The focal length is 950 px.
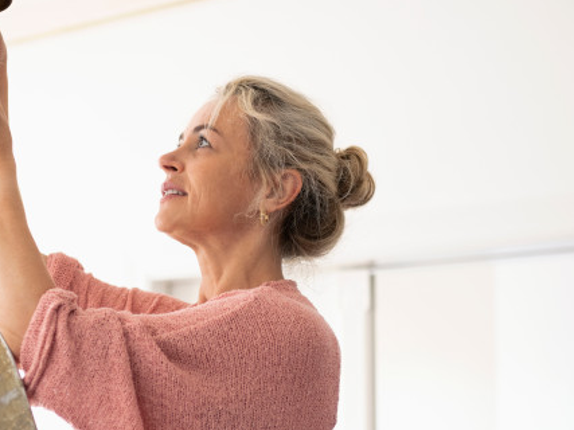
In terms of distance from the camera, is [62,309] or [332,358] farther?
[332,358]

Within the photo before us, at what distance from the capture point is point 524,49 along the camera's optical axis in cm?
234

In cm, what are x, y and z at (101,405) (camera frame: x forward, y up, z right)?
(78, -16, -15)

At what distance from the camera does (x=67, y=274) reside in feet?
4.24

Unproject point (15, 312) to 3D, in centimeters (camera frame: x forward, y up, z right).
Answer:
(78, -8, -23)

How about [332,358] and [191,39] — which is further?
[191,39]

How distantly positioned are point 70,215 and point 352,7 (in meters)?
1.04

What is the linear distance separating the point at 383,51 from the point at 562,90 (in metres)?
0.47

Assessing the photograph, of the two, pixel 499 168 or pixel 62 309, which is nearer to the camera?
pixel 62 309

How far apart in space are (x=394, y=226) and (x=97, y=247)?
0.91 meters

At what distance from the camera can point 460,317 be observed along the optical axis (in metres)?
2.38

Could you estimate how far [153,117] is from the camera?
2.79 m

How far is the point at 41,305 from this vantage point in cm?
76

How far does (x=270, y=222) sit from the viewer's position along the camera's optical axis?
1.25 m

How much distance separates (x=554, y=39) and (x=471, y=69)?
202mm

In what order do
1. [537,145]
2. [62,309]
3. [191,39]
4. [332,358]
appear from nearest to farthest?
[62,309], [332,358], [537,145], [191,39]

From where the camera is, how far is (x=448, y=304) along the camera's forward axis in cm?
241

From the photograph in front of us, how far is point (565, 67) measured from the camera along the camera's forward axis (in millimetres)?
2288

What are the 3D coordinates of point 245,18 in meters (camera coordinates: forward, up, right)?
(2.72, 0.56, -0.12)

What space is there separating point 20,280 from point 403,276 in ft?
5.80

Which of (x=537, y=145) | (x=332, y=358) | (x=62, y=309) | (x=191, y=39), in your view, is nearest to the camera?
(x=62, y=309)

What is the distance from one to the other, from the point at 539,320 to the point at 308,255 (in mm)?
1134

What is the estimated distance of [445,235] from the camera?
2.33 m
